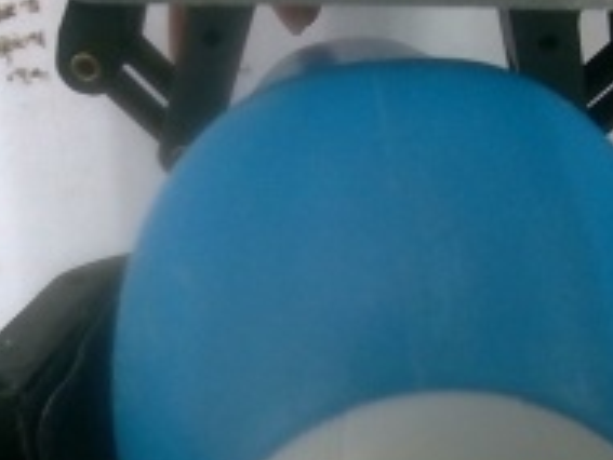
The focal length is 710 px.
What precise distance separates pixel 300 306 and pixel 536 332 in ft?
0.073

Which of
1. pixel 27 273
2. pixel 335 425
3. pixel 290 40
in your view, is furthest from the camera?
pixel 27 273

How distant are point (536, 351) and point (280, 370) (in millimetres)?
24

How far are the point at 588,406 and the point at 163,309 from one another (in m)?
0.042

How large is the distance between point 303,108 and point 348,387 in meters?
0.030

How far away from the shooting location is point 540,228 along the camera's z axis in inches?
2.72

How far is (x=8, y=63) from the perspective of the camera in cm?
25.5

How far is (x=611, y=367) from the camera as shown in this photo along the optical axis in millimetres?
66

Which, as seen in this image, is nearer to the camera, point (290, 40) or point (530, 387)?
point (530, 387)

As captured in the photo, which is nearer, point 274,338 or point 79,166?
point 274,338

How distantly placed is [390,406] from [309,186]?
0.076ft

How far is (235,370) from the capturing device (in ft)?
0.216

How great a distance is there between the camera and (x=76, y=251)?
269mm

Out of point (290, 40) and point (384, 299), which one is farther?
point (290, 40)

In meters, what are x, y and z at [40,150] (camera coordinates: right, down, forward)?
(-0.097, -0.029, 0.261)

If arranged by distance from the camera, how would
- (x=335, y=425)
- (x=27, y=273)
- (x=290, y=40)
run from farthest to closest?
(x=27, y=273), (x=290, y=40), (x=335, y=425)

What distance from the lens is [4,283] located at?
275 millimetres

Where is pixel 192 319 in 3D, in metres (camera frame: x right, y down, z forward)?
(-0.011, 0.009, 0.070)

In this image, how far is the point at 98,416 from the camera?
0.086 m

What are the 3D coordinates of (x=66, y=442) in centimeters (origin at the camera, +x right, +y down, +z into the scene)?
(-2.7, 2.4, 7.8)

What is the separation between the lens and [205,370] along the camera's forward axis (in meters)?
0.067

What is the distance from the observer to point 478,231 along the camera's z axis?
6.8 centimetres
